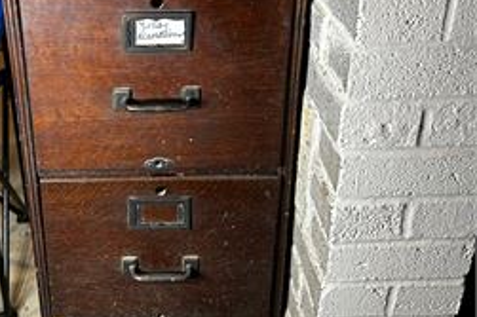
In camera coordinates, the brick seen at (400, 261) has a depth of 4 ft.
Relative to the camera, the dark stained wood cabinet seen at (156, 6) sits at a depth of 4 ft.
